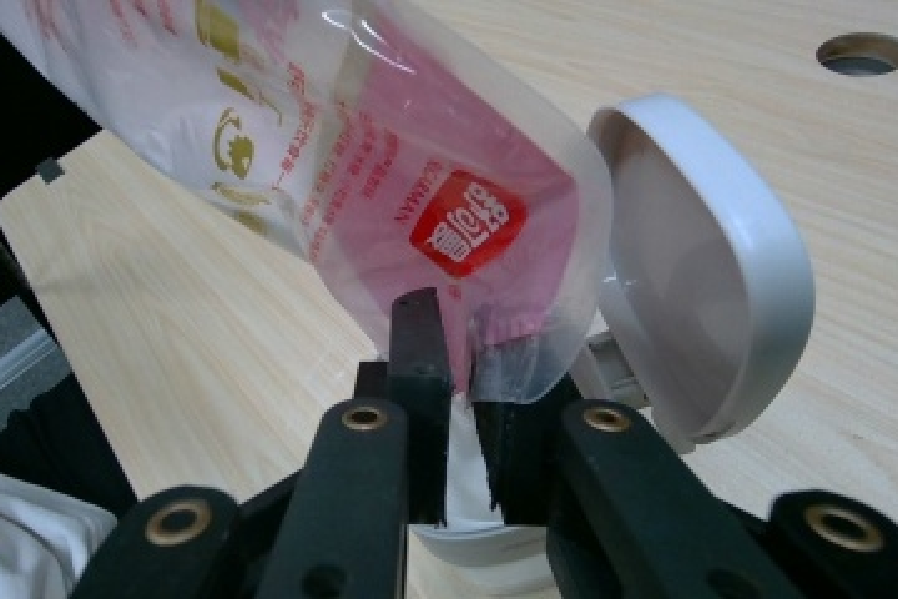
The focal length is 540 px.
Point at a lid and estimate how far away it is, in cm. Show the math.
Pixel: (704, 273)
Opposite edges: (627, 103), (760, 412)
Size in the image = √((760 − 627)² + (412 − 103)²) = 336 px
Actual size ≈ 7.2 cm
Depth = focal length × actual size ÷ size in the image = 540 × 7.2 ÷ 336 = 11.6 cm
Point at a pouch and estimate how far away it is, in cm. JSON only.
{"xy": [380, 188], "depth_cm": 10.7}
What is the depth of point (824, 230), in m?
0.288
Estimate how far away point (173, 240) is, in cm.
43.2
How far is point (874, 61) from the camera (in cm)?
36.1
